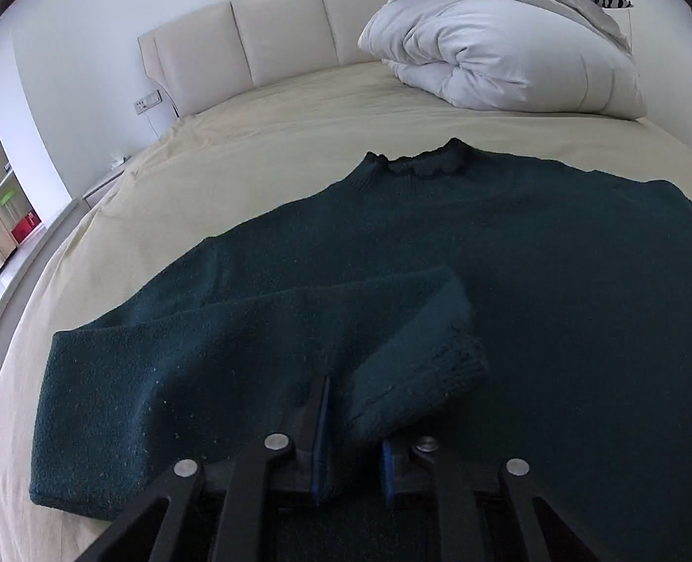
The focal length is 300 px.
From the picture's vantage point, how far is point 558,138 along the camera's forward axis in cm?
27.2

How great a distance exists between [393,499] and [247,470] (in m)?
0.037

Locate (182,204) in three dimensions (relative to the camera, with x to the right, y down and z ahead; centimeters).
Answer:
(-17.5, -8.5, 28.3)

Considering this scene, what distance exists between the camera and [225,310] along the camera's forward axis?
0.142m

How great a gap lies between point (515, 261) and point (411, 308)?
65mm

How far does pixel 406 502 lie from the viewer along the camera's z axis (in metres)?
0.059

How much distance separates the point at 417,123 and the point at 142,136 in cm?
160.0

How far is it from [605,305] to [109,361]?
0.276 m

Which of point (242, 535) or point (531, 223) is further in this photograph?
point (531, 223)

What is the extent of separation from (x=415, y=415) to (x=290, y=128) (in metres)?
0.441

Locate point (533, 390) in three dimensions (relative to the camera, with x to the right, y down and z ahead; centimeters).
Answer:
(7.2, 4.0, 9.4)

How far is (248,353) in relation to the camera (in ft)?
0.413

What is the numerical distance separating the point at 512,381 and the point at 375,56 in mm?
1520

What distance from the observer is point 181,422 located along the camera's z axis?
10.6 cm

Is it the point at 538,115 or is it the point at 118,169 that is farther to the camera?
the point at 118,169

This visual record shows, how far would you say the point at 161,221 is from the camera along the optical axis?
0.266 metres

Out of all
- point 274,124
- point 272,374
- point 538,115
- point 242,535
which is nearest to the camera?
point 242,535

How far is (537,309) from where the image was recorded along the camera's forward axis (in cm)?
11.8

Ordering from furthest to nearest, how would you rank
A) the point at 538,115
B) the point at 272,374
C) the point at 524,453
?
the point at 538,115
the point at 272,374
the point at 524,453

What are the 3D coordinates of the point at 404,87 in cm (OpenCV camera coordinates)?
(13.7, -47.0, 61.2)

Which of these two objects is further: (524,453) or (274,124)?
(274,124)

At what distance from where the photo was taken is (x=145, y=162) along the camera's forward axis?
1.895 feet

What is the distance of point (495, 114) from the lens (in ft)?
1.166
